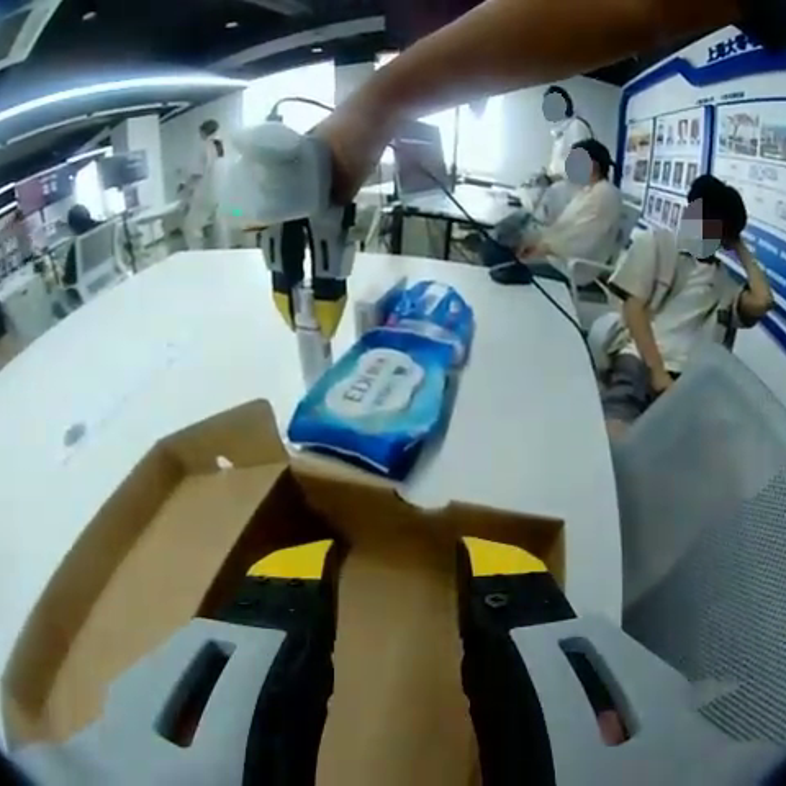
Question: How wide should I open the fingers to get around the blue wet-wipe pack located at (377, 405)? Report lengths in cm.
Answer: 12.1 cm.

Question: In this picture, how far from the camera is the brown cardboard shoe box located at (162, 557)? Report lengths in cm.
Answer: 16.0 cm.

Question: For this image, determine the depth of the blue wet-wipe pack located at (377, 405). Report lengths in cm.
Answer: 30.1 cm.

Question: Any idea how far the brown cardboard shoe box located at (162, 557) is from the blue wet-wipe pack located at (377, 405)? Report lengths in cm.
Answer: 21.2 cm.

